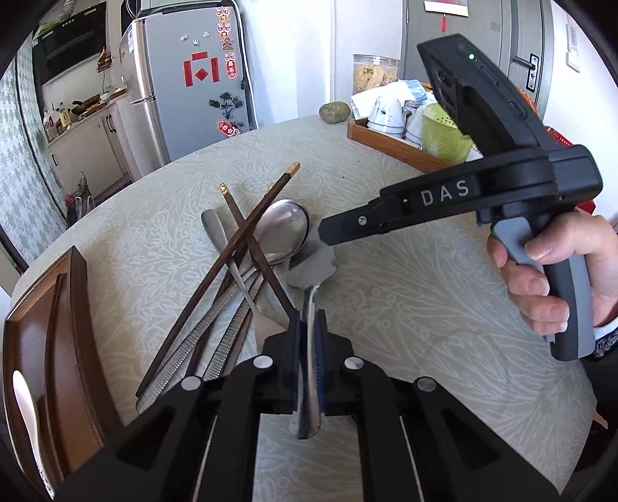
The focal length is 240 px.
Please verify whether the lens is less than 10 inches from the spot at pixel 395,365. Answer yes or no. Yes
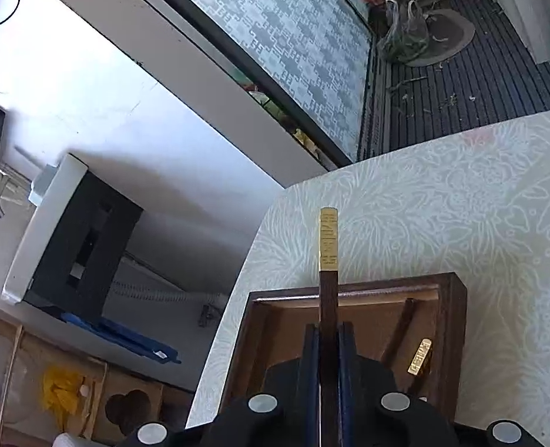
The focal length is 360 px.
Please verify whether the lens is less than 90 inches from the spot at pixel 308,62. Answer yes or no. Yes
